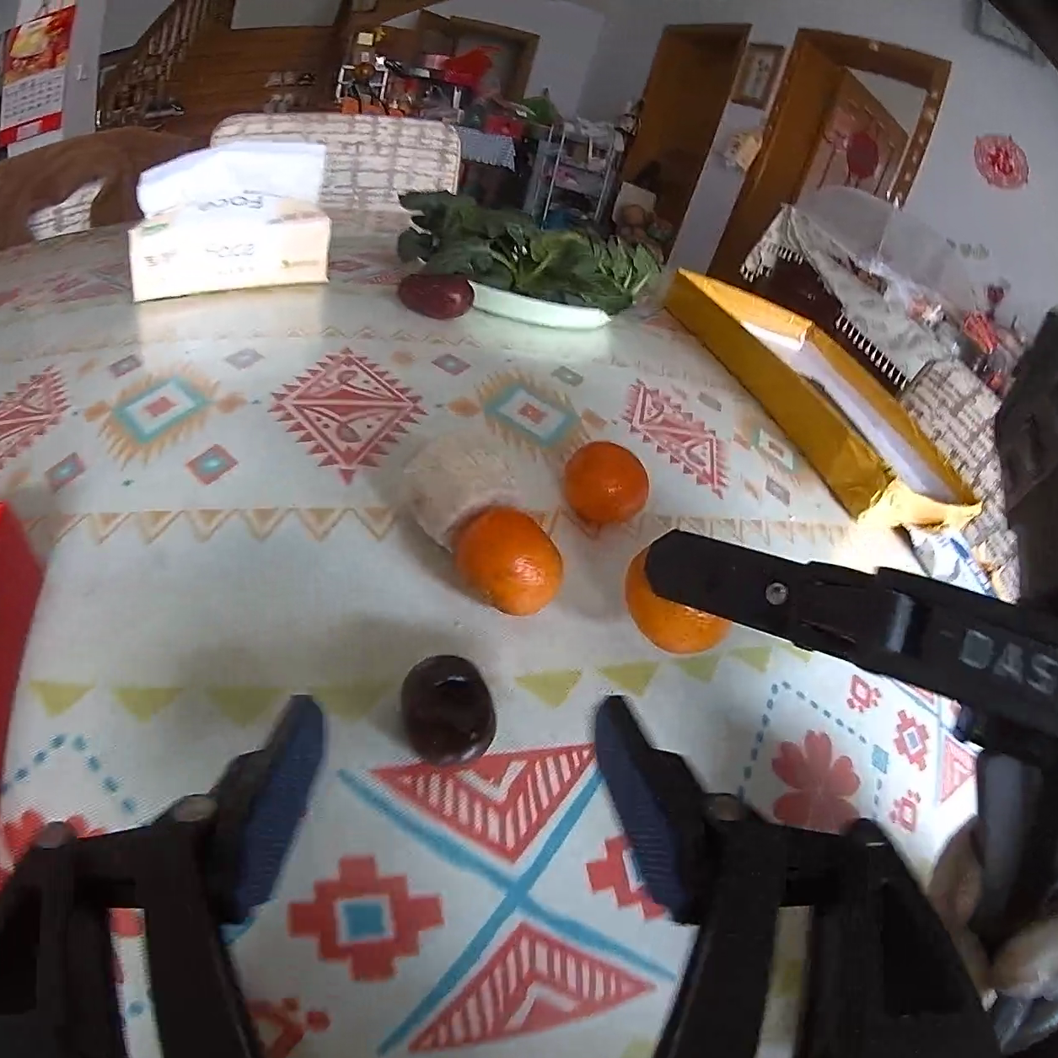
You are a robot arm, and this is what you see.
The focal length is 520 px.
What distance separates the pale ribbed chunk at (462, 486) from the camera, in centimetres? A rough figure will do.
16 centimetres
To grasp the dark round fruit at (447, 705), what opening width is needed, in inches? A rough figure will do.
1 inch
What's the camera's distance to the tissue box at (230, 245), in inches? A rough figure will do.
11 inches
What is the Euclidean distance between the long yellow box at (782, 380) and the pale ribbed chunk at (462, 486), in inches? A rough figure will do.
12 inches
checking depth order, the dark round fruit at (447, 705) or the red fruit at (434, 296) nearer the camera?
the dark round fruit
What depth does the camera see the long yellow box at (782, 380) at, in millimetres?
315 millimetres
